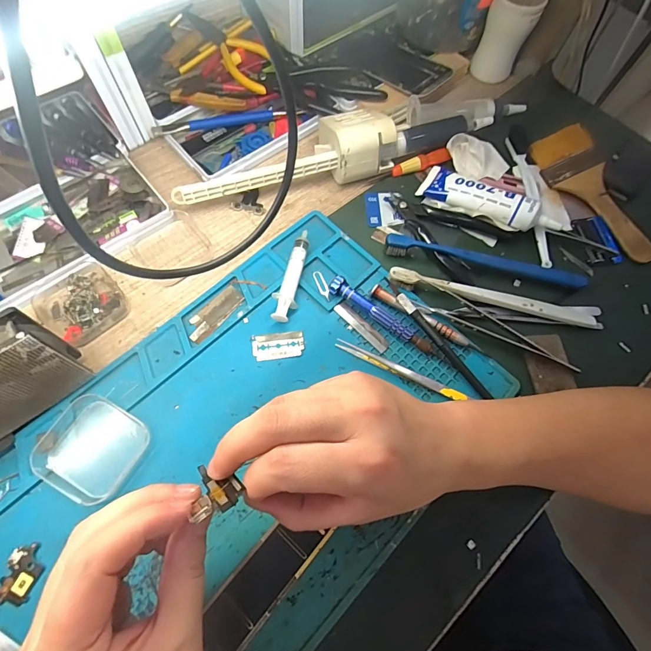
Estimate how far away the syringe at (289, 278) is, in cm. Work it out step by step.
Edge pixels: (303, 231), (282, 322)
Real size ≈ 8.4 cm
Apparent size = √((303 - 282)² + (322 - 231)²) = 93 px
Focal length ≈ 370 px
Depth = focal length · real size / apparent size = 370 · 8.4 / 93 = 33.4 cm
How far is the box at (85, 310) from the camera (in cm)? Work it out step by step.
Edge pixels: (46, 327), (115, 280)
Real size ≈ 7.2 cm
Apparent size = √((115 - 46)² + (327 - 280)²) = 83 px
Depth = focal length · real size / apparent size = 370 · 7.2 / 83 = 32.1 cm
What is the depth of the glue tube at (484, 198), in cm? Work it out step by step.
Edge pixels: (422, 182), (567, 230)
Real size ≈ 15.0 cm
Apparent size = √((567 - 422)² + (230 - 182)²) = 153 px
Depth = focal length · real size / apparent size = 370 · 15.0 / 153 = 36.3 cm
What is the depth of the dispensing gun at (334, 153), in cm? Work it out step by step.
Edge pixels: (174, 189), (523, 111)
Real size ≈ 36.3 cm
Apparent size = √((523 - 174)² + (189 - 111)²) = 358 px
Depth = focal length · real size / apparent size = 370 · 36.3 / 358 = 37.5 cm
